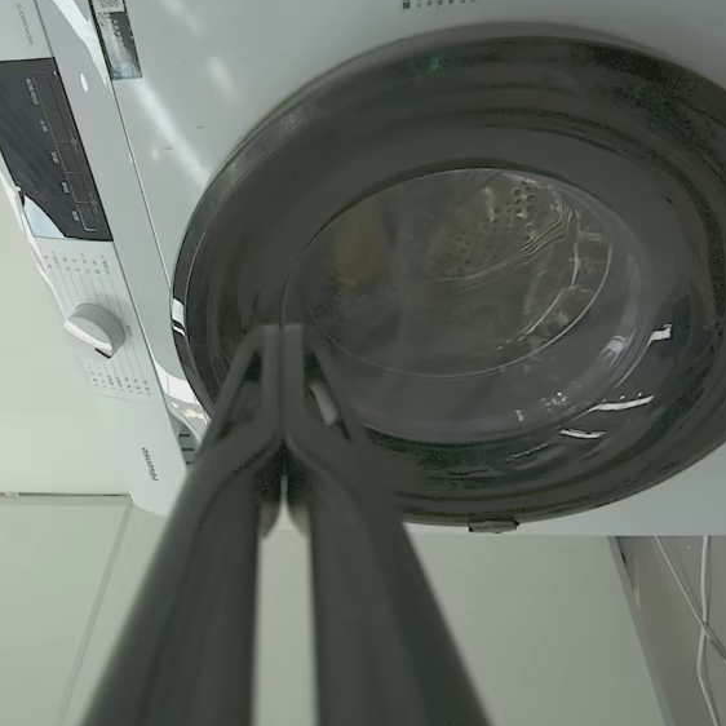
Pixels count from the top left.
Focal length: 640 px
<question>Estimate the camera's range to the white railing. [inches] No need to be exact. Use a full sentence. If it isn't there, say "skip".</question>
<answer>skip</answer>
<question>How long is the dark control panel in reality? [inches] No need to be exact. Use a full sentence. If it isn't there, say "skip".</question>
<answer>A ruler laid along the dark control panel would read about 6 in.</answer>
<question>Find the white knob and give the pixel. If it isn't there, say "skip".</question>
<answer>x=93, y=327</answer>
